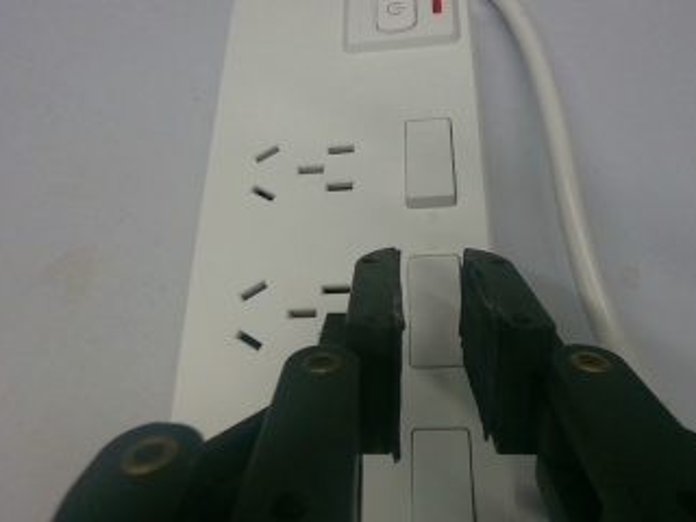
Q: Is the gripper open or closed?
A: The gripper is open.
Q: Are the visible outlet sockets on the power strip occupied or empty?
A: They are empty.
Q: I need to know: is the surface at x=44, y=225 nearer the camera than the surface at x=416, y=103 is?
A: No.
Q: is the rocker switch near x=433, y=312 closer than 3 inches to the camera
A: No.
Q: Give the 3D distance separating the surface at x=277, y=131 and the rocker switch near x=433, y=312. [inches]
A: 3 inches.
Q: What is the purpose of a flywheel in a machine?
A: A flywheel stores rotational energy and helps to keep the speed of a machine steady.
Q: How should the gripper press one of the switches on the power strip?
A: It should press gently on one end of the switch with a closed fingertip while keeping clear of the socket openings.
